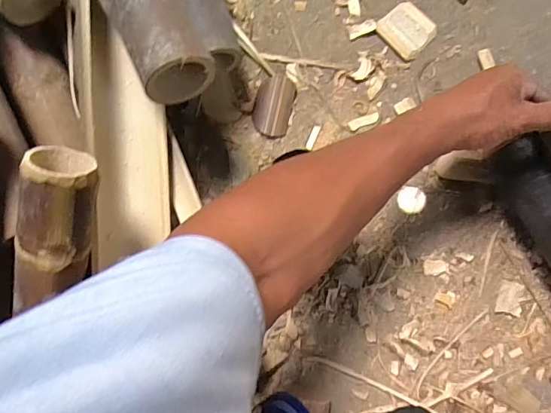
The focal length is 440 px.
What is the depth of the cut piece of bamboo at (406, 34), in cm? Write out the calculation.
Opposite edges: (389, 12), (425, 48)
Real span ≈ 6.1 cm
Span in the image = sqrt((425 - 389)^2 + (48 - 12)^2) = 51 px
Depth = focal length * real span / span in the image = 440 * 6.1 / 51 = 52.6 cm
